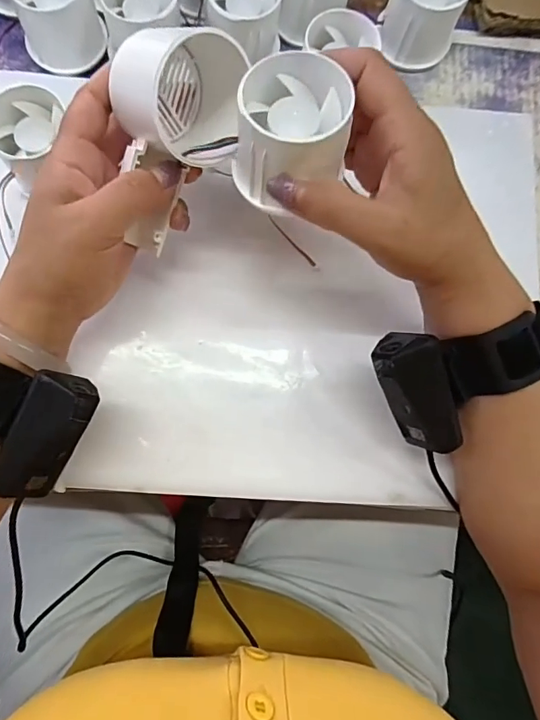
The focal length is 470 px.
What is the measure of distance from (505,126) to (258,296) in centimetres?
23.0

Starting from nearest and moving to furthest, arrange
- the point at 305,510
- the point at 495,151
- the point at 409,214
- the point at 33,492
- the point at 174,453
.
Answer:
the point at 409,214, the point at 33,492, the point at 174,453, the point at 495,151, the point at 305,510

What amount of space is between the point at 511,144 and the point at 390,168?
0.662 ft

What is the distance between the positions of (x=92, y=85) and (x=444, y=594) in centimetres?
50.8

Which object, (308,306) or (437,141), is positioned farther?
(308,306)

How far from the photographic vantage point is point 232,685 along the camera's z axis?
224 mm

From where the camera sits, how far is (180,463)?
30.2cm

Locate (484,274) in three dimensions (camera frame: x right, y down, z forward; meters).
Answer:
(0.108, -0.043, 0.245)

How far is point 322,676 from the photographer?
0.238 metres

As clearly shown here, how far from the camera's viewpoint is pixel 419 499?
312mm

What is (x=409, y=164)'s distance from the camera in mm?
220

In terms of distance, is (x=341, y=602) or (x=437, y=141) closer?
(x=437, y=141)

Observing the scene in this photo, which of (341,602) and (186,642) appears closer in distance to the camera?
(186,642)

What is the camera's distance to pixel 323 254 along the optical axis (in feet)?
1.096

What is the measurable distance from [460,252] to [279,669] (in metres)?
0.226

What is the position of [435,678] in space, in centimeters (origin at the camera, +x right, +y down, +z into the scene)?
(15.0, 29.1, 44.2)

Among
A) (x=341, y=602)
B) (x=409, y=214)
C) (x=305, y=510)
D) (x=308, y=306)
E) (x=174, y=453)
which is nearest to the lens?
(x=409, y=214)

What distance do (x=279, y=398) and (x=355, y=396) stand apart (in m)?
0.052

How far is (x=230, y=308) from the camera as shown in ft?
1.088

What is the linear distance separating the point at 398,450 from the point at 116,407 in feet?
0.614

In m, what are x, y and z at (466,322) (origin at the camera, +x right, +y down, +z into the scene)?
(0.103, -0.020, 0.256)

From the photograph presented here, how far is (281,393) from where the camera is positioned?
32.2cm

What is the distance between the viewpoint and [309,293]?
13.21 inches
